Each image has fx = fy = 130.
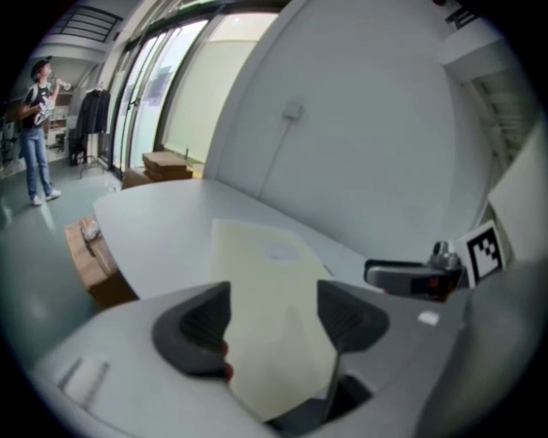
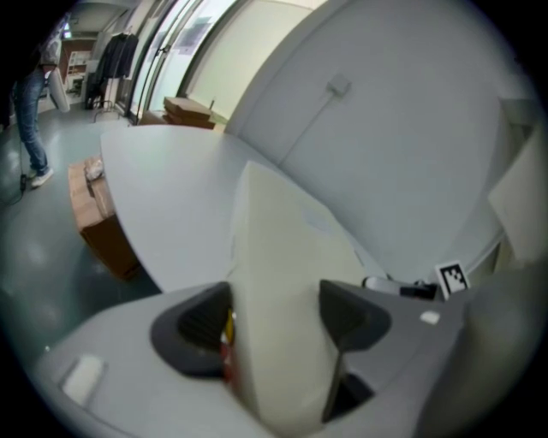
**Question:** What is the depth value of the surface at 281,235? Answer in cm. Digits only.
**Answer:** 10.6

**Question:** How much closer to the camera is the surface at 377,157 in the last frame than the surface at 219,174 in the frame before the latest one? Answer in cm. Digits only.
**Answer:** 22.6

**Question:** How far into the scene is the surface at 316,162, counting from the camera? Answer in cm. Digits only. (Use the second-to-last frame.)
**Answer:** 59.8

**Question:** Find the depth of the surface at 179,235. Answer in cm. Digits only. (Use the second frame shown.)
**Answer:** 15.6

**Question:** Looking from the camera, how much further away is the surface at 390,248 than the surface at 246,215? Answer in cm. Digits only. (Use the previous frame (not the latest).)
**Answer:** 16.8

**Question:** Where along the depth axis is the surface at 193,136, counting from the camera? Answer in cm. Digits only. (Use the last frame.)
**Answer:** 36.4

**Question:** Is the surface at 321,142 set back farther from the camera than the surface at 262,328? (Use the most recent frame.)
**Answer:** yep

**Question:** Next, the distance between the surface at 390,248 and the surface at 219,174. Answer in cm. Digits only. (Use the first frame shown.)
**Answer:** 116.7

